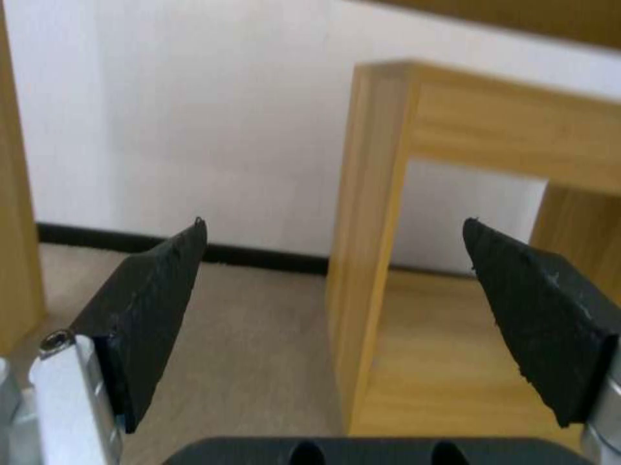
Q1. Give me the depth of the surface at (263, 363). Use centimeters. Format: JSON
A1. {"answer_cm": 64.5}

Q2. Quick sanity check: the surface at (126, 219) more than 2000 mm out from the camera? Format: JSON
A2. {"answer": false}

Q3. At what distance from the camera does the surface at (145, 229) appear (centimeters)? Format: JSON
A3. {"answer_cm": 91.6}

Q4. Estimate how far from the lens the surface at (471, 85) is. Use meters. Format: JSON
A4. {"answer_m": 0.361}

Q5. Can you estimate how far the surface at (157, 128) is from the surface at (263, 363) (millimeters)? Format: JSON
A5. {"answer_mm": 557}

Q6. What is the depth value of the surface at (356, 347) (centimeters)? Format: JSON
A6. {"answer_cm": 50.2}

